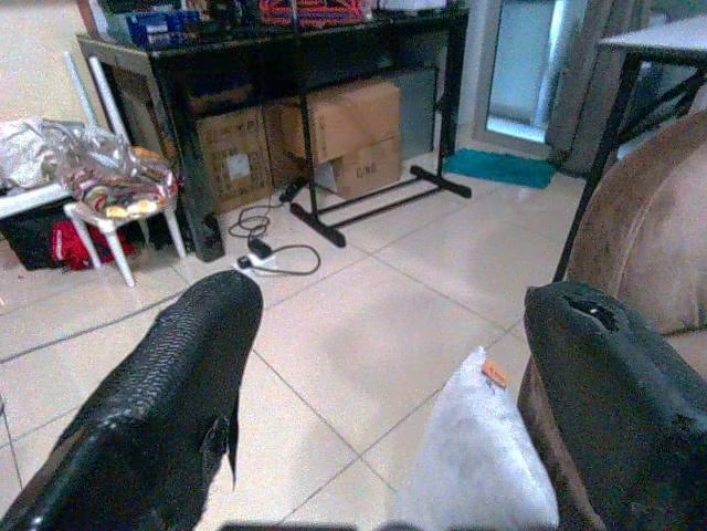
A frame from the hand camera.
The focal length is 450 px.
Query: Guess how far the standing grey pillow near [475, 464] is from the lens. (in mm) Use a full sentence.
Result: Relative to the camera, the standing grey pillow near [475, 464] sits at a depth of 577 mm.
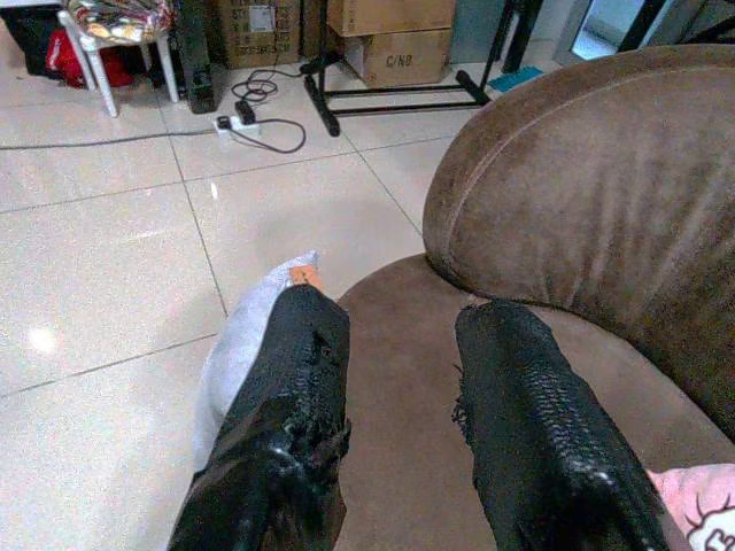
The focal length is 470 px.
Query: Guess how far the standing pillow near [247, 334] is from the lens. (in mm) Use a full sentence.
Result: Relative to the camera, the standing pillow near [247, 334] sits at a depth of 586 mm.
